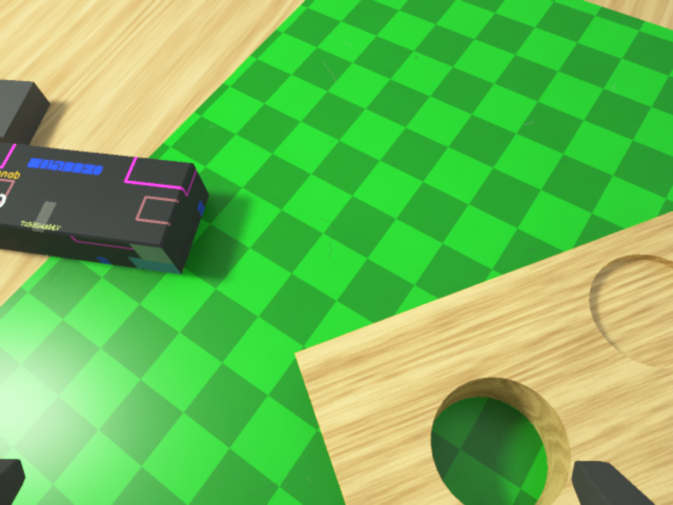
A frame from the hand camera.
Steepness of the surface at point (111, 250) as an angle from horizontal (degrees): 90
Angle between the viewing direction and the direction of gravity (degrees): 28
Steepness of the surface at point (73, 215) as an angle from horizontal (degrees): 0
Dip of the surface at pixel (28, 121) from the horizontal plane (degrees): 90
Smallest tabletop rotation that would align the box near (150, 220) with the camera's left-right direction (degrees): 11
